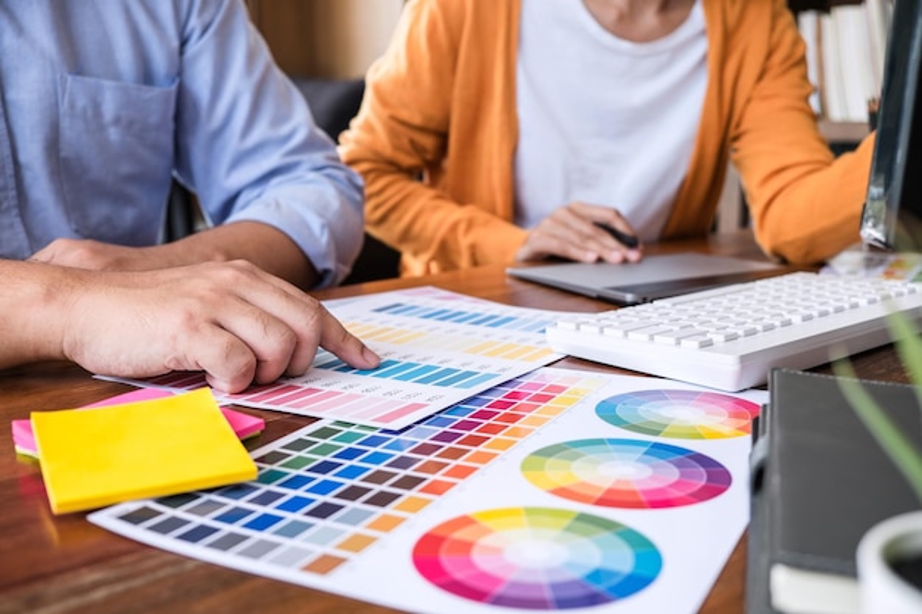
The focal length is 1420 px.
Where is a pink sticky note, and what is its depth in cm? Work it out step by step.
Pixel: (130, 398)
Opposite edges: (12, 427), (259, 418)
Span in the image = √((259 − 12)² + (427 − 418)²) = 247 px
Physical span ≈ 10.3 cm
Depth = focal length × physical span ÷ span in the image = 1420 × 10.3 ÷ 247 = 59.2 cm
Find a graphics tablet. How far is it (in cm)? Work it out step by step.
Pixel: (648, 276)
Opposite edges: (507, 273), (790, 270)
Span in the image = √((790 − 507)² + (273 − 270)²) = 283 px
Physical span ≈ 19.2 cm
Depth = focal length × physical span ÷ span in the image = 1420 × 19.2 ÷ 283 = 96.3 cm
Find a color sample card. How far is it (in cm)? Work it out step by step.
Pixel: (411, 358)
Opposite edges: (120, 380), (557, 314)
Span in the image = √((557 − 120)² + (380 − 314)²) = 442 px
Physical span ≈ 22.4 cm
Depth = focal length × physical span ÷ span in the image = 1420 × 22.4 ÷ 442 = 72.0 cm
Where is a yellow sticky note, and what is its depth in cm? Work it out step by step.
Pixel: (137, 451)
Opposite edges: (43, 460), (237, 442)
Span in the image = √((237 − 43)² + (460 − 442)²) = 195 px
Physical span ≈ 7.7 cm
Depth = focal length × physical span ÷ span in the image = 1420 × 7.7 ÷ 195 = 56.1 cm
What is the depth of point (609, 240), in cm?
105.6
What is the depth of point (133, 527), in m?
0.52
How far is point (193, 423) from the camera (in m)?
0.58
